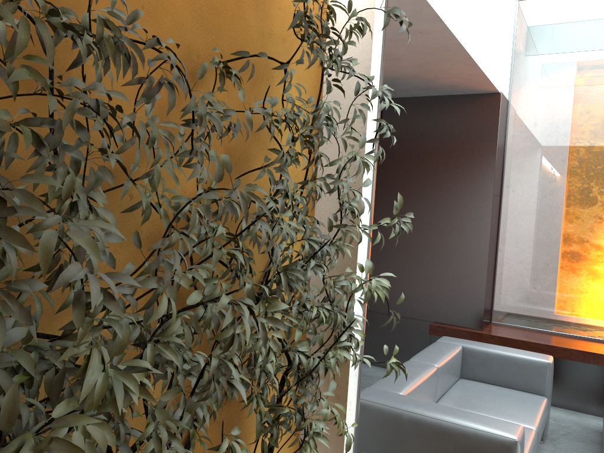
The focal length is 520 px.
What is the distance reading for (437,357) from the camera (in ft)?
12.9

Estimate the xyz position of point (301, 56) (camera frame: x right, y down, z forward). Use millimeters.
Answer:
(-1, -653, 2014)

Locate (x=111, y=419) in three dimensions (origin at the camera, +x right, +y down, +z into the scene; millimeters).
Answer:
(-466, 473, 1281)

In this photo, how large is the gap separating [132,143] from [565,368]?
16.1 feet

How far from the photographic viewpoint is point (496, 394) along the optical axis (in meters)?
4.01

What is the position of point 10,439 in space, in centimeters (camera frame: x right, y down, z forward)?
(-65, 48, 117)

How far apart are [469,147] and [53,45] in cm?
488

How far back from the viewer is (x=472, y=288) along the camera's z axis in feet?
17.5

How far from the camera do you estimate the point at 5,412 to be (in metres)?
0.81

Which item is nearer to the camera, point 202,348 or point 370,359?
point 202,348

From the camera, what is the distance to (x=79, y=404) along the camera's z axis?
943 millimetres

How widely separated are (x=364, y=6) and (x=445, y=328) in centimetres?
377

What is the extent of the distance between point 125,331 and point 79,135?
43 cm

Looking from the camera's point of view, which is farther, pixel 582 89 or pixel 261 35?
pixel 582 89

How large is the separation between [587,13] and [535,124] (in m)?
1.17

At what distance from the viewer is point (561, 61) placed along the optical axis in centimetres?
536

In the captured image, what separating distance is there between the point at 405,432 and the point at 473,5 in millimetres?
3160

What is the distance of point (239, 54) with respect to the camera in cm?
180

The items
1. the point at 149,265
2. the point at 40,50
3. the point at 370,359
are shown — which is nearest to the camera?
the point at 149,265

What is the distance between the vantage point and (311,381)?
6.86ft

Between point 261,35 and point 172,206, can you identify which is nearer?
point 172,206

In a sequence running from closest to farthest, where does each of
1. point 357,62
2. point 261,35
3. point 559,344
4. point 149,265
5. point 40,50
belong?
point 149,265, point 40,50, point 261,35, point 357,62, point 559,344

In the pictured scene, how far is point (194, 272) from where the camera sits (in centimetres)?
135
